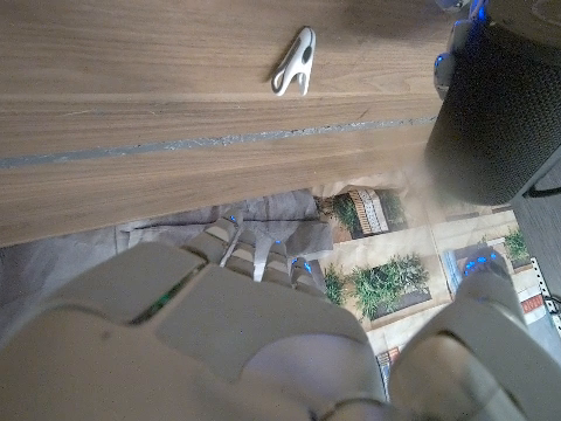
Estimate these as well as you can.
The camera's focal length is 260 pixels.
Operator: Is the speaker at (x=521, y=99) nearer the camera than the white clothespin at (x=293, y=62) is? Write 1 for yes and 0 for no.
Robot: 1
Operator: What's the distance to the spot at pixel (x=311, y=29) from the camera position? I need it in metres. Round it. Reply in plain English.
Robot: The spot at pixel (x=311, y=29) sits 0.22 m from the camera.
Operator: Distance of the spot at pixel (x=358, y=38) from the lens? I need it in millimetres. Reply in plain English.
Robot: In camera coordinates, the spot at pixel (x=358, y=38) has a depth of 246 mm.
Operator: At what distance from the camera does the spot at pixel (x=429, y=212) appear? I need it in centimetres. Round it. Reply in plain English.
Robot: The spot at pixel (x=429, y=212) has a depth from the camera of 76 cm.
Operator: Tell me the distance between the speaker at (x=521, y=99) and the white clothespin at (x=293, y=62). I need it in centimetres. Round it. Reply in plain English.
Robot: Going straight from the speaker at (x=521, y=99) to the white clothespin at (x=293, y=62) covers 17 cm.
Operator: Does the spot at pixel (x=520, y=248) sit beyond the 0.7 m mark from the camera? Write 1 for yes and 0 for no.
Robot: 1
